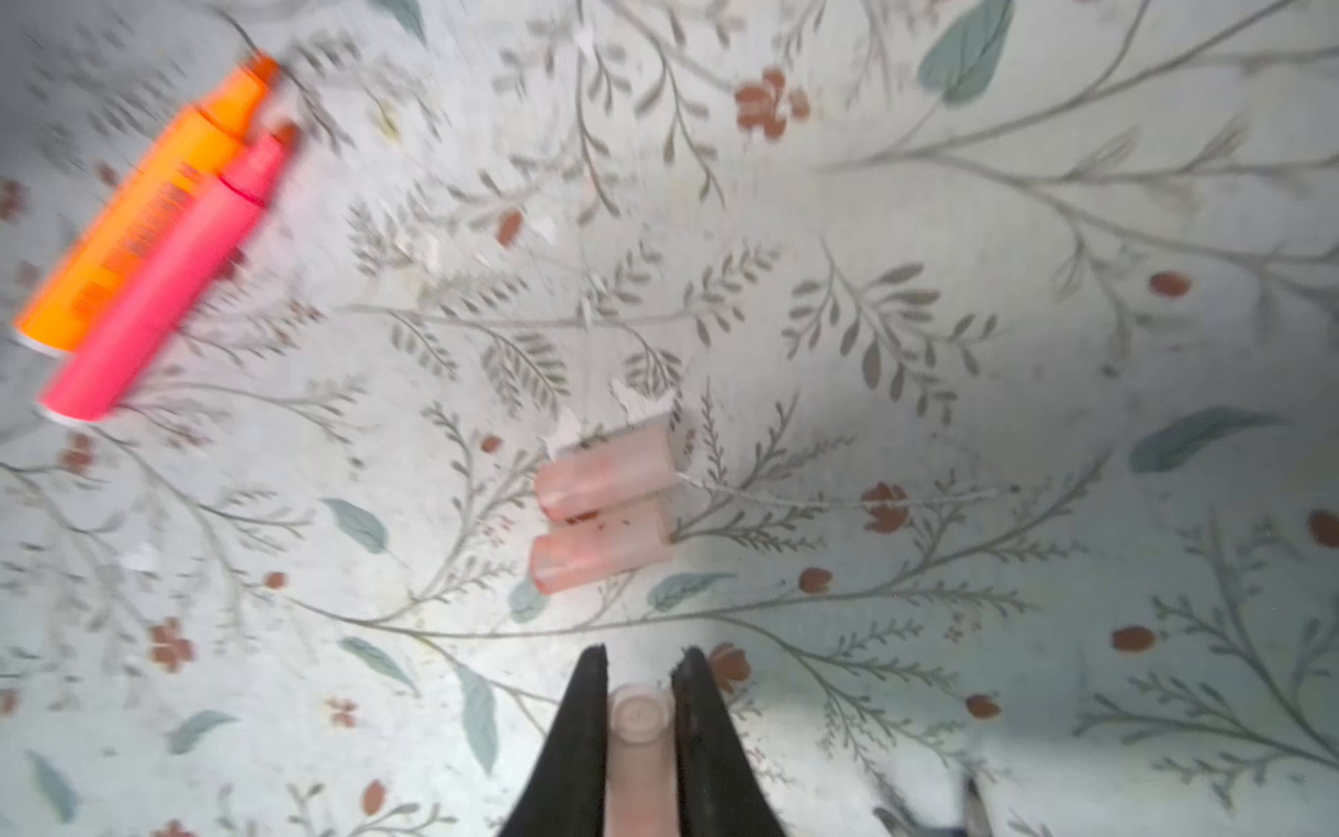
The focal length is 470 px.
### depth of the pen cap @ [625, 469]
124 millimetres

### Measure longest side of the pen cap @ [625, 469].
37 millimetres

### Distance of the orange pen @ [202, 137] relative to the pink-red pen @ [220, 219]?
25 millimetres

